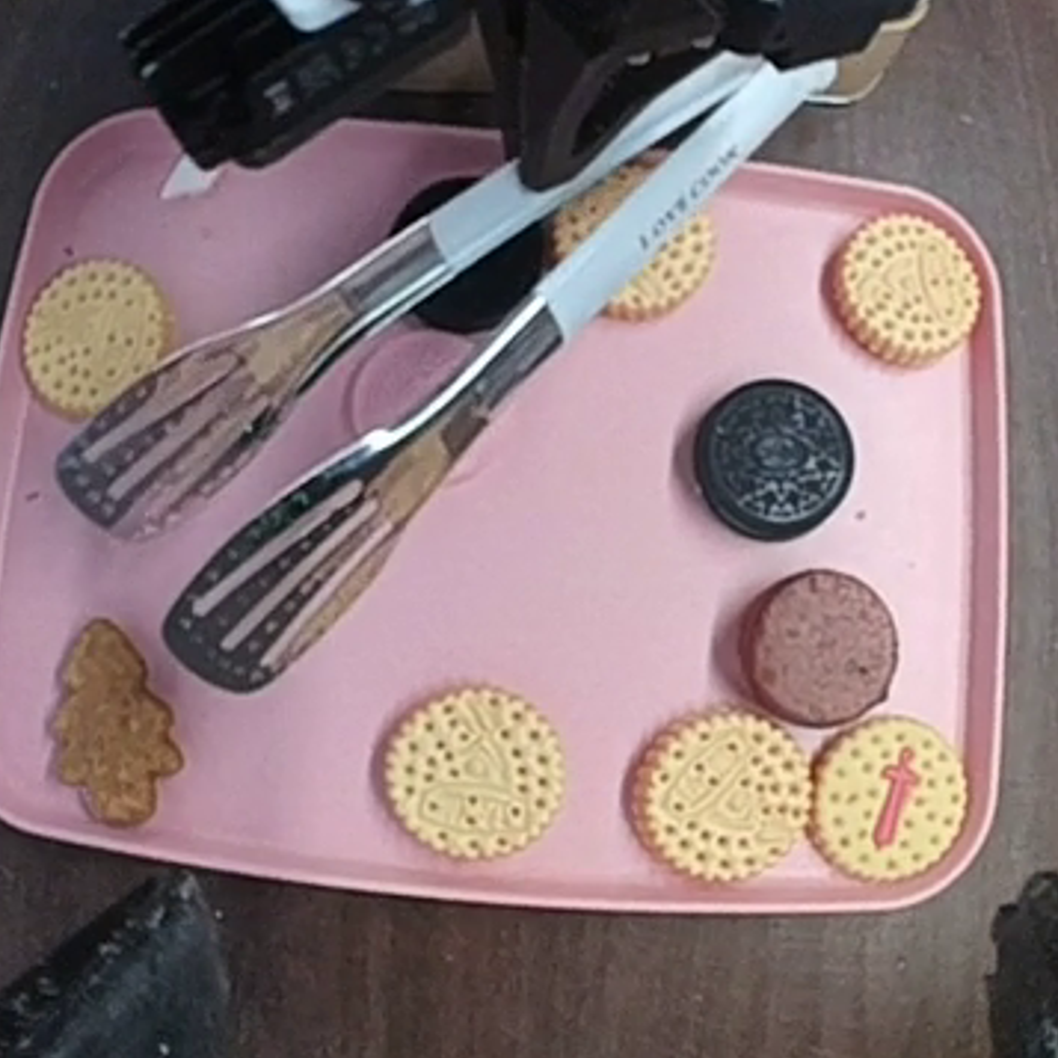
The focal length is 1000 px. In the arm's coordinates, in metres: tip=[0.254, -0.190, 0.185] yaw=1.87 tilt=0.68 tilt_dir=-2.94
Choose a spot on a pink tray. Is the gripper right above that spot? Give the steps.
Pink tray: at (567, 579)
Going straight down, the gripper lands at: (559, 780)
Offset right in the picture ≈ 0.001 m
Offset up in the picture ≈ 0.055 m
Picture right, in the arm's axes = (cos(yaw), sin(yaw)) = (cos(1.87), sin(1.87)) = (-0.295, 0.956)
Picture up, in the arm's axes = (-sin(yaw), cos(yaw)) = (-0.956, -0.295)
Move = offset right * picture right + offset up * picture up = 0.001 * (-0.295, 0.956) + 0.055 * (-0.956, -0.295) = (-0.053, -0.015) m
Target = tip + move = (0.254, -0.190) + (-0.053, -0.015) = (0.201, -0.205) m
Length of the move = sqrt((-0.053)^2 + (-0.015)^2) = 0.055 m
Lined up (within 0.02 m)? 0.055 >= 0.02, so no
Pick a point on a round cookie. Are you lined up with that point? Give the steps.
Round cookie: at (475, 763)
Going straight down, the gripper lands at: (559, 780)
Offset right in the picture ≈ -0.023 m
Offset up in the picture ≈ 0.005 m
Picture right, in the arm's axes = (cos(yaw), sin(yaw)) = (cos(1.87), sin(1.87)) = (-0.295, 0.956)
Picture up, in the arm's axes = (-sin(yaw), cos(yaw)) = (-0.956, -0.295)
Move = offset right * picture right + offset up * picture up = -0.023 * (-0.295, 0.956) + 0.005 * (-0.956, -0.295) = (0.002, -0.023) m
Target = tip + move = (0.254, -0.190) + (0.002, -0.023) = (0.256, -0.213) m
Length of the move = sqrt(0.002^2 + (-0.023)^2) = 0.023 m
Lined up (within 0.02 m)? 0.023 >= 0.02, so no
